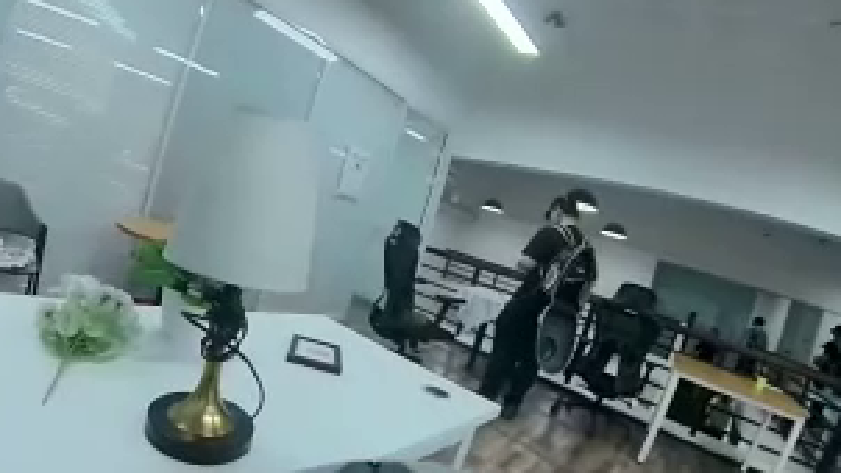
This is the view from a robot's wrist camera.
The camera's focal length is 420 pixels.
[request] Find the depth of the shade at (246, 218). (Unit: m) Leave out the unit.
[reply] 0.377
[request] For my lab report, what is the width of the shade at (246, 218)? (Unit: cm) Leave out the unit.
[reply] 12.6
